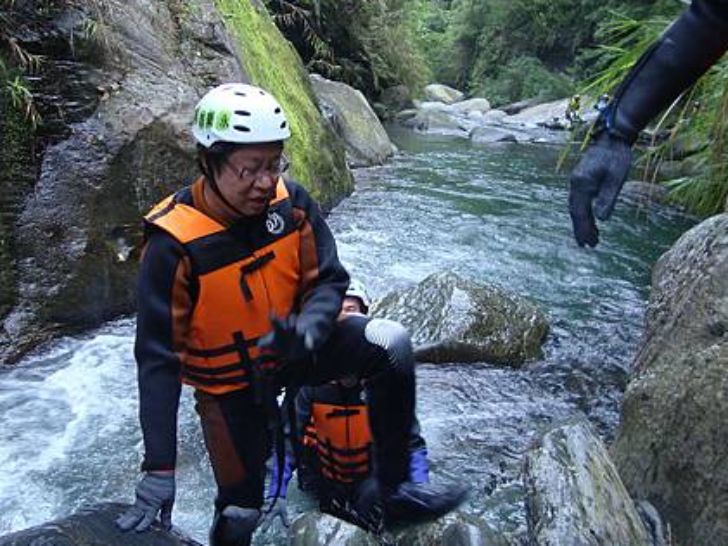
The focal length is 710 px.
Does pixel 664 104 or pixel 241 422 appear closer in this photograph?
pixel 664 104

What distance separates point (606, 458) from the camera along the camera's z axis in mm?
2880

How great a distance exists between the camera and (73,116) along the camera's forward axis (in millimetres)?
4415

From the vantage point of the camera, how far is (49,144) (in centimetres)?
430

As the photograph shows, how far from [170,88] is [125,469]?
2.75m

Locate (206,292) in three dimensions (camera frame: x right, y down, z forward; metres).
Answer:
(-0.53, 0.07, 2.36)

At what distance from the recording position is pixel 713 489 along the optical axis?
8.53ft

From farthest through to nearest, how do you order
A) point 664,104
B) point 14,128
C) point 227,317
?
point 14,128
point 227,317
point 664,104

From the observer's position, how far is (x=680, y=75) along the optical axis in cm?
151

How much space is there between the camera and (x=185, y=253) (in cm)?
231

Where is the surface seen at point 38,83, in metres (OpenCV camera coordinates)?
(-2.07, -1.20, 4.29)

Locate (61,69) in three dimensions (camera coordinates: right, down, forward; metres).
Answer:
(-1.97, -1.32, 4.41)

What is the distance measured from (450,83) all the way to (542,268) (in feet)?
75.2

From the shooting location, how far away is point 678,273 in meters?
3.49

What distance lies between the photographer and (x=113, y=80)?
15.1 feet

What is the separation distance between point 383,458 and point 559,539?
71cm

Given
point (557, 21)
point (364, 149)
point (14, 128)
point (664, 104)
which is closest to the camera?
point (664, 104)

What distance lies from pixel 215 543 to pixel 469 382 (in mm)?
2116

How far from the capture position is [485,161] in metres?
11.6

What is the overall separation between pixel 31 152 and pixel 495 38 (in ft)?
72.8

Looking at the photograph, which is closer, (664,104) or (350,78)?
(664,104)

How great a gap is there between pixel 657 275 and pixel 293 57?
5.82 metres

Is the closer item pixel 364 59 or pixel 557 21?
pixel 364 59
